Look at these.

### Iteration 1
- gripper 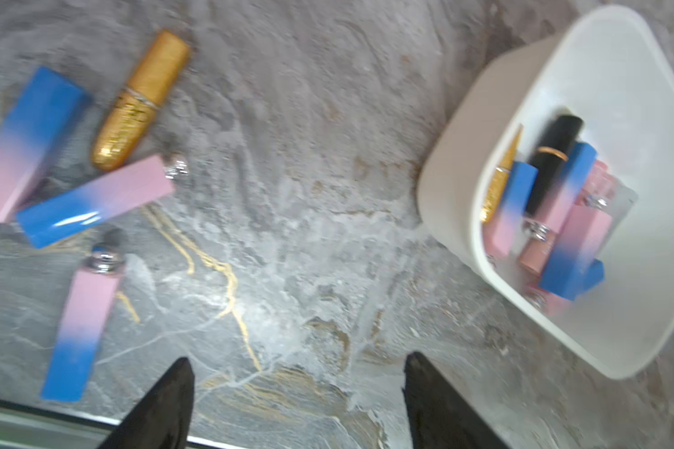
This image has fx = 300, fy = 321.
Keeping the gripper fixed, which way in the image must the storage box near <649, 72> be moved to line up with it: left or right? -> left
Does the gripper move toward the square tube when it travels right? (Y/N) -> N

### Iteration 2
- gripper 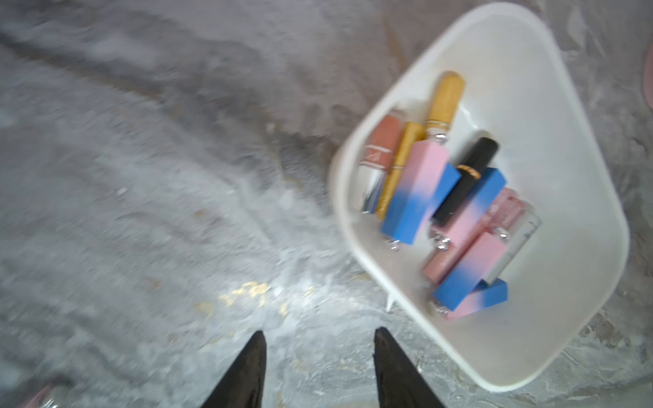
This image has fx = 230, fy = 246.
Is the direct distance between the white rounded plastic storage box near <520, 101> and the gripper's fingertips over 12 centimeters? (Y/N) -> Y
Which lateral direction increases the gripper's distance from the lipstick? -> left
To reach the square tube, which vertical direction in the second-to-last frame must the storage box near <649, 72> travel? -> down
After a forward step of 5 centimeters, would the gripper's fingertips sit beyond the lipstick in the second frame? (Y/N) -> N
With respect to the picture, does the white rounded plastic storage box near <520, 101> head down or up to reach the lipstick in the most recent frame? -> down
